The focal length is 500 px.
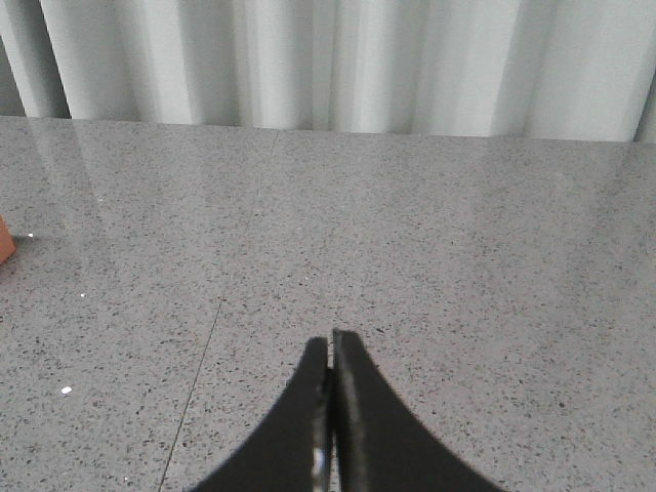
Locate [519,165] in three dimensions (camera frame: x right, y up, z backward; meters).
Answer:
(0.233, 0.082, -0.609)

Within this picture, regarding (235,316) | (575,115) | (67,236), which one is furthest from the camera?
(575,115)

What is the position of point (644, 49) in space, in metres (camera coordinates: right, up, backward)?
(0.376, 0.217, -0.599)

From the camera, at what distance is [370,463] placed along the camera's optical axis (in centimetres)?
6.7

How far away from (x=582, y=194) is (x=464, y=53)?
0.730 ft

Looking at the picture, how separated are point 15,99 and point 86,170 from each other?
232 millimetres

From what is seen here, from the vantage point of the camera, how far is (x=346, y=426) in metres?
0.082

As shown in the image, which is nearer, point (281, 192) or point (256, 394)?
point (256, 394)

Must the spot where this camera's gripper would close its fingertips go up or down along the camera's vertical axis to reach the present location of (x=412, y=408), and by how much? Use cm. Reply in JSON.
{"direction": "down", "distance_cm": 7.9}

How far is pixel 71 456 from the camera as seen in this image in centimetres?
29.0

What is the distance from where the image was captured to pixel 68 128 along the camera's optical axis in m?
0.657

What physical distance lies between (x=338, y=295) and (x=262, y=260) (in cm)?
7.9

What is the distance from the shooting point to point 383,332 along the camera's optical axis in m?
0.376

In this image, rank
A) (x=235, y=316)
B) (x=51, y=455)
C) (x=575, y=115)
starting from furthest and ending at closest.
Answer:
1. (x=575, y=115)
2. (x=235, y=316)
3. (x=51, y=455)

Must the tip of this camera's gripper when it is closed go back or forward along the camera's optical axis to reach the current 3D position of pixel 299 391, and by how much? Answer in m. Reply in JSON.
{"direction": "back", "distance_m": 0.029}

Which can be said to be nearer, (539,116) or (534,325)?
(534,325)

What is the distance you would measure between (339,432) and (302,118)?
2.052 feet

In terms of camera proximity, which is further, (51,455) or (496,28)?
(496,28)

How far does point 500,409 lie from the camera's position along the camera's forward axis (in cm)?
32.5

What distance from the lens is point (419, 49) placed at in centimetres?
63.9

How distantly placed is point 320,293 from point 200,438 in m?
0.148

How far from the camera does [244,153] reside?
61.6 cm

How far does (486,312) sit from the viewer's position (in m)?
0.397

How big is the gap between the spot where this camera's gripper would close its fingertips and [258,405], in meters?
0.224

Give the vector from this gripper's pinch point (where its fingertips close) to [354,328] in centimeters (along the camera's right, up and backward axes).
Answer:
(1.9, -3.9, -26.2)

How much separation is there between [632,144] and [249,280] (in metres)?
0.552

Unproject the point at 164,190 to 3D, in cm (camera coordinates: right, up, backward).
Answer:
(-17.0, 4.7, -53.7)
